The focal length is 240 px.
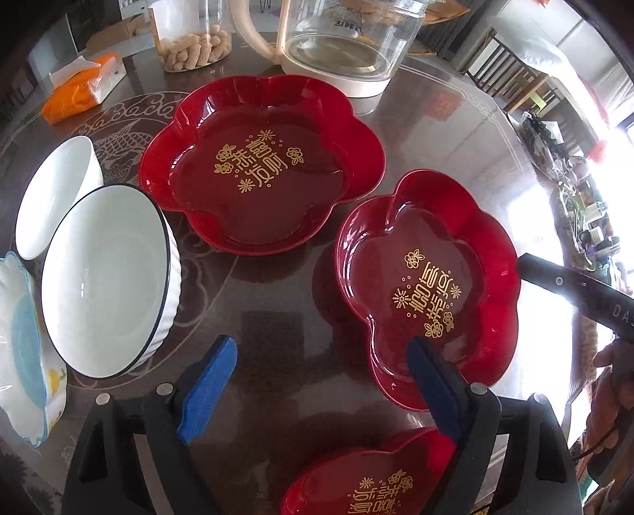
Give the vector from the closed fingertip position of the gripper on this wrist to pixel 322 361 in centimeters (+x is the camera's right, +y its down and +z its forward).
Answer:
(0.2, 2.8, 3.2)

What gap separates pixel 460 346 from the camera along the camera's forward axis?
0.587 ft

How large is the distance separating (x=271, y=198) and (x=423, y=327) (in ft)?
0.504

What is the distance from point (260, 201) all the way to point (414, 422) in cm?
21.5

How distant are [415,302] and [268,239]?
12.0 cm

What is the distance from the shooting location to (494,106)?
1.084ft

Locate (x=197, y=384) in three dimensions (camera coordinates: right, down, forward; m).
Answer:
(-0.044, 0.040, 0.072)

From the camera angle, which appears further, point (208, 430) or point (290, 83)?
point (290, 83)

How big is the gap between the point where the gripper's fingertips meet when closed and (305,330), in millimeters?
37

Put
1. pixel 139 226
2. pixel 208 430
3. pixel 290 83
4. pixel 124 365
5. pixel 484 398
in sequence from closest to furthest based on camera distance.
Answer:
pixel 484 398, pixel 124 365, pixel 139 226, pixel 208 430, pixel 290 83

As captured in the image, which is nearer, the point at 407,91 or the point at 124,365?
the point at 124,365

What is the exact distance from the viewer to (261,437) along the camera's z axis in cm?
14.2

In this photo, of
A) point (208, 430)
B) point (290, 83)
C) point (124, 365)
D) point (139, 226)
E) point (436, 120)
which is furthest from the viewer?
point (436, 120)

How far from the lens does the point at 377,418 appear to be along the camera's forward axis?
15.9cm

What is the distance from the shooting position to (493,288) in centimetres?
18.7

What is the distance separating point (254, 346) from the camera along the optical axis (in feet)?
0.513

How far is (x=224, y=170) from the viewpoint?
0.568 ft

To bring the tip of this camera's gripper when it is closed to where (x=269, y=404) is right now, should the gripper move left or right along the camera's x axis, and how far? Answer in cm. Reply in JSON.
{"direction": "left", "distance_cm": 3.5}

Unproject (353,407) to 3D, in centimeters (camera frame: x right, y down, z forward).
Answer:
(2.4, 9.9, 15.9)

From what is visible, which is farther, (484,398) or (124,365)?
(124,365)

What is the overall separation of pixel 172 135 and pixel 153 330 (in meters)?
0.151

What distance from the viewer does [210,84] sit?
0.151m

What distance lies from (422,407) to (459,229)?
15.3cm

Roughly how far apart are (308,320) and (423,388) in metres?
0.097

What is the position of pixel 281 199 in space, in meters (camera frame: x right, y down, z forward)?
(-0.029, -0.055, 0.176)

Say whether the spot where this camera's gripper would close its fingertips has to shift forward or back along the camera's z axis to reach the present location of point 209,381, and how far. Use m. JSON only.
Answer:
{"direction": "back", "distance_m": 0.050}

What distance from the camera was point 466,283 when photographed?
193 mm
